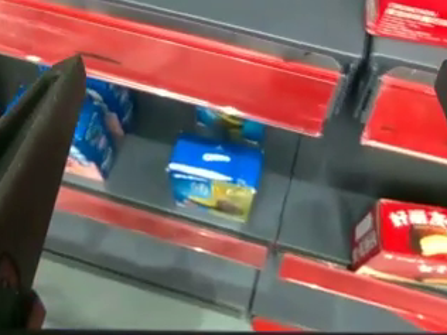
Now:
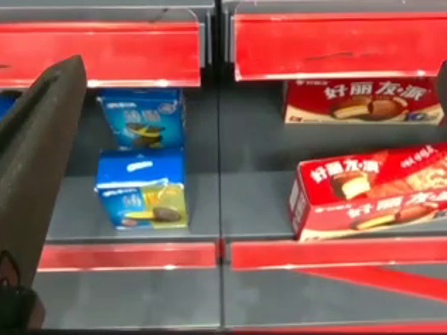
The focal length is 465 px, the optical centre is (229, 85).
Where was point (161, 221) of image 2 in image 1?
[221, 210]
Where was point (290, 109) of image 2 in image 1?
hidden
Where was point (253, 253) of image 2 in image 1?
[305, 270]
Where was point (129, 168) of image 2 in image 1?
[205, 157]
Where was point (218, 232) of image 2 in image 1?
[274, 237]
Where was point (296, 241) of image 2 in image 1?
[351, 271]
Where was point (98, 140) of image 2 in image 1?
[178, 109]
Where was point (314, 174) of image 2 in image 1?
[394, 217]
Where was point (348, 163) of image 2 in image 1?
[434, 215]
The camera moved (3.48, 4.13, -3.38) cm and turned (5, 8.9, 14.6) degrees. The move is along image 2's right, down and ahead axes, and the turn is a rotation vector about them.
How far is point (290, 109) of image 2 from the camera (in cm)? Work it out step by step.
Match in image 1: hidden, so can't triangulate
Depth ≈ 66.7 cm
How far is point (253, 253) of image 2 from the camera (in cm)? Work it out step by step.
Match in image 1: (305, 270)
Lens distortion: small
Corrected for the turn = (305, 270) rotated by (-5, -8.9, -14.6) degrees = (284, 297)
Disparity in y = 297 − 253 = 44 px
Pixels from centre = 297 − 85 = 212 px
Depth = (focal length × move down − pixels from centre × move ahead) ÷ disparity = (465 × 4.13 − 212 × (-3.38)) ÷ 44 = (1920.45 − (-716.56)) ÷ 44 = 2637.01 ÷ 44 = 59.9 cm
